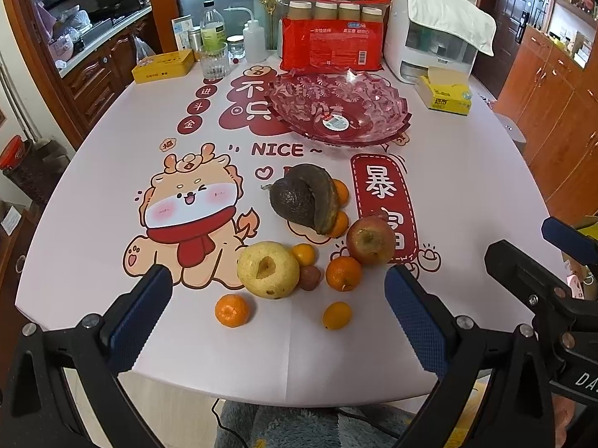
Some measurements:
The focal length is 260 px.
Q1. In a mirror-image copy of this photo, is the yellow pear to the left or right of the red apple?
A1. right

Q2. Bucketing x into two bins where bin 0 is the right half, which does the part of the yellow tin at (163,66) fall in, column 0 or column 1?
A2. column 1

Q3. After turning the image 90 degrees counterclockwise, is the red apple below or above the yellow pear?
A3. above

